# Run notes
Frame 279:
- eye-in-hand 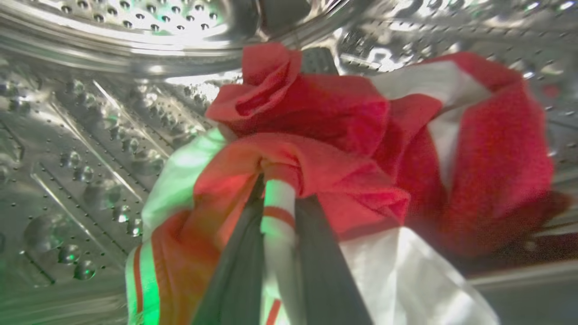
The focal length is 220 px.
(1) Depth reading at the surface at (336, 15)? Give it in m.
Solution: 0.280 meters.
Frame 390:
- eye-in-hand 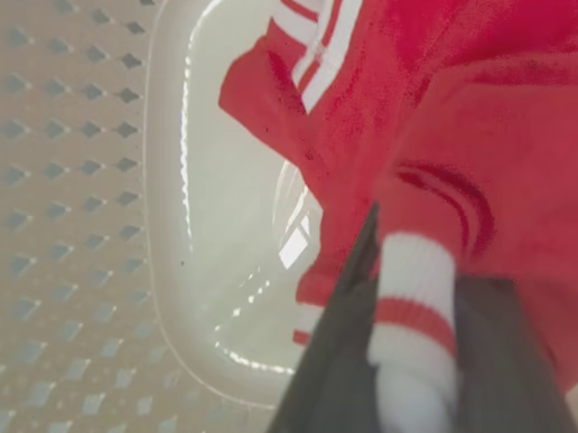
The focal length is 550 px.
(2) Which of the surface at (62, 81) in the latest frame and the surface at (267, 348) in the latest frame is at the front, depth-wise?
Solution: The surface at (62, 81) in the latest frame.
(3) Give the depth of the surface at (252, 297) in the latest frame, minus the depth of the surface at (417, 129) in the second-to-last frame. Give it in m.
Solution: 0.086 meters.
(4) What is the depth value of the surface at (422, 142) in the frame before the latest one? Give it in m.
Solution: 0.154 meters.
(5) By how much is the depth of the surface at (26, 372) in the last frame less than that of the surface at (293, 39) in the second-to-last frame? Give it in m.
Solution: 0.120 meters.
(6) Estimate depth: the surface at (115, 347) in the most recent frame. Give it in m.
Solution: 0.210 meters.
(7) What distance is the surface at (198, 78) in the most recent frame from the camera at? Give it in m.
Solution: 0.237 meters.
